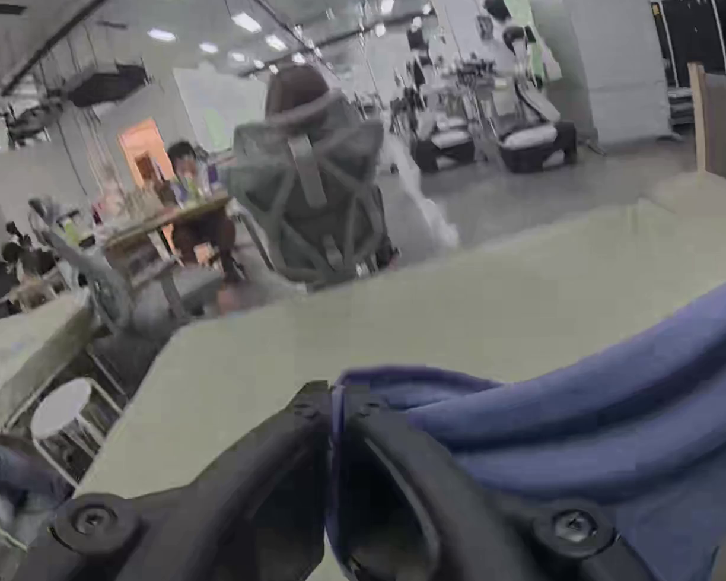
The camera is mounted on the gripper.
Could you check which is nearer to the camera, the spot at pixel (x=586, y=48) or the spot at pixel (x=311, y=181)? Reply in plain English.
=> Between the spot at pixel (x=311, y=181) and the spot at pixel (x=586, y=48), the nearer to the camera turns out to be the spot at pixel (x=311, y=181).
Calculate the distance from the spot at pixel (x=537, y=306) to the spot at pixel (x=311, y=181). Reply in plain English.
=> The segment joining the spot at pixel (x=537, y=306) and the spot at pixel (x=311, y=181) has a length of 0.66 metres.
I need the depth offset of the spot at pixel (x=121, y=101) relative to the spot at pixel (x=607, y=158), please. Reply in plain English.
=> The spot at pixel (x=121, y=101) is more remote from the camera than the spot at pixel (x=607, y=158) by 2.71 metres.
What's the distance to the spot at pixel (x=537, y=306) from the camera position? Reply in plain English.
=> The spot at pixel (x=537, y=306) has a depth from the camera of 0.65 metres.
